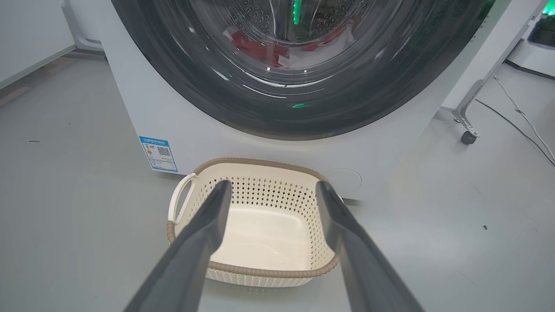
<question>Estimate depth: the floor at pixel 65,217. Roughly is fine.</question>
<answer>Around 444 mm.</answer>
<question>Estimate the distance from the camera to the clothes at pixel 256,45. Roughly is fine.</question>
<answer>The camera is 351 mm from the clothes at pixel 256,45.</answer>
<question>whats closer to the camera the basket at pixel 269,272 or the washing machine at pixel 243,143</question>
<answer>Closer: the basket</answer>
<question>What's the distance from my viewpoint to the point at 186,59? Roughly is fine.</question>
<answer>307 mm, roughly.</answer>
